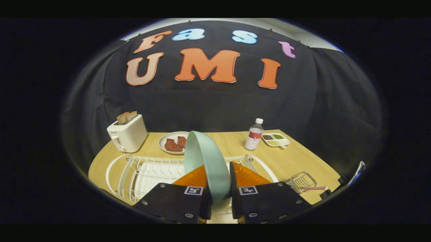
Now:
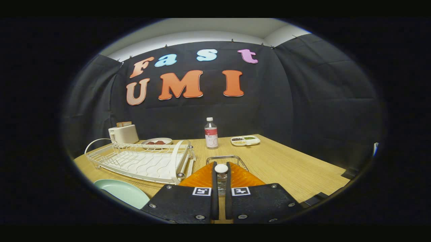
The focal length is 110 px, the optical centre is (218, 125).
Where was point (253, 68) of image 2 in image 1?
[290, 63]
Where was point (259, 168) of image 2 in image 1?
[299, 179]
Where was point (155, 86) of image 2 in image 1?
[171, 62]
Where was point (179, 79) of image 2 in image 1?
[208, 57]
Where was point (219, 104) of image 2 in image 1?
[251, 94]
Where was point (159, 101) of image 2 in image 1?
[176, 82]
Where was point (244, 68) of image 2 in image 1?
[282, 61]
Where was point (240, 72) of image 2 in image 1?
[279, 64]
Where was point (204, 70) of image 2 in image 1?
[241, 52]
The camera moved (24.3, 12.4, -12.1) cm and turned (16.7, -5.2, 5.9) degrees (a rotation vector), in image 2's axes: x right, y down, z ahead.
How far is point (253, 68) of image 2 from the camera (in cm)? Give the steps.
Match in image 1: (290, 63)
Lens distortion: too large to triangulate
Depth by eye ≈ 76.0 cm
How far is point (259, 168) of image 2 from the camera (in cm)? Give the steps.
Match in image 1: (299, 179)
Lens distortion: too large to triangulate
Depth by eye ≈ 30.6 cm
